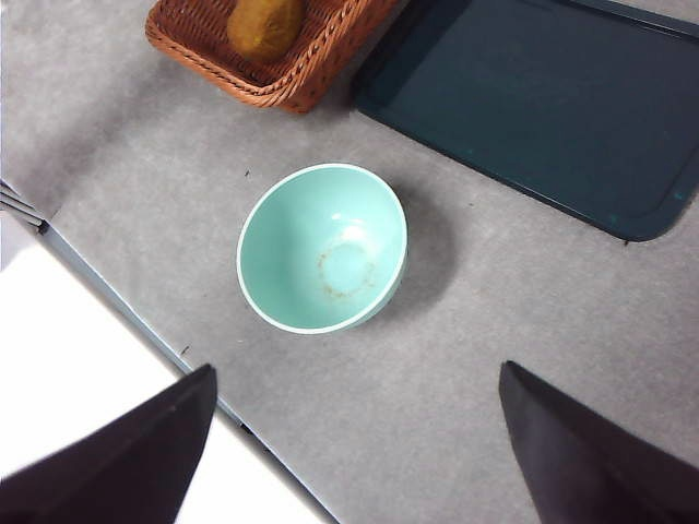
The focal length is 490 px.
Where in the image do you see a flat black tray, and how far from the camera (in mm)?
(535, 109), 364 mm

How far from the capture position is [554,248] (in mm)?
331

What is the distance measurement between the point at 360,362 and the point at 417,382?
4.2 centimetres

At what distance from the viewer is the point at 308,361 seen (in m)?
0.359

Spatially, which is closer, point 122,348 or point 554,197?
point 554,197

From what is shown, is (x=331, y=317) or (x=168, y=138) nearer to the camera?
(x=331, y=317)

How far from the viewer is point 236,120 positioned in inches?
17.89

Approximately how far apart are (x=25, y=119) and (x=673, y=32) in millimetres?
625

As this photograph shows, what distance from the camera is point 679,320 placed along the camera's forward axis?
295 mm

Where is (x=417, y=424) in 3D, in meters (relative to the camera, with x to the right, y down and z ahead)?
(0.039, 0.107, 0.321)

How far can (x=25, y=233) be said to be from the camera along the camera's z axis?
488 millimetres

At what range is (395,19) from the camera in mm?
432

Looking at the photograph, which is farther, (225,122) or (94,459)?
(225,122)

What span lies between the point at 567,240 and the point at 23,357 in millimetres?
460

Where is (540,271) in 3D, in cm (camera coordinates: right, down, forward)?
(12.1, 0.7, 32.9)

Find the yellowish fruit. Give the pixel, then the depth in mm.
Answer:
(264,24), 425 mm

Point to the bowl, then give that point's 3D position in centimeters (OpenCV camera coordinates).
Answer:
[322, 247], at (-2.7, -1.0, 37.8)

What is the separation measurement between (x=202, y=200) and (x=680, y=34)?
1.282 ft

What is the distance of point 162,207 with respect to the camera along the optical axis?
0.447m

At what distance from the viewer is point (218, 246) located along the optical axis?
1.363 ft
